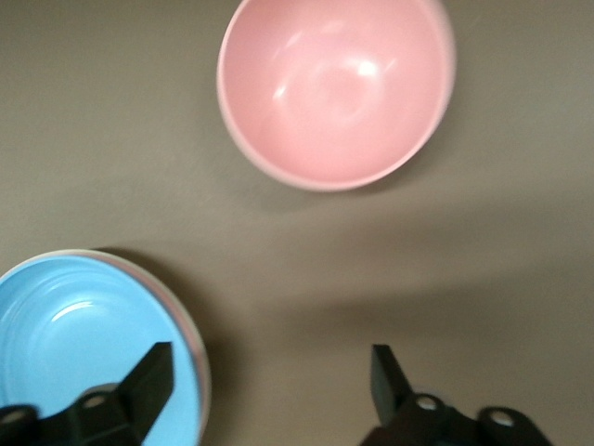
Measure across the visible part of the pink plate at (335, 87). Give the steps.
True size: about 13.8 cm
Opposite edges: (218, 95), (449, 95)
Size in pixels = 449 - 218 = 231 px
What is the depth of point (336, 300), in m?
0.28
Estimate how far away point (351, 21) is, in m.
0.24
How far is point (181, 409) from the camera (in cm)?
25.6
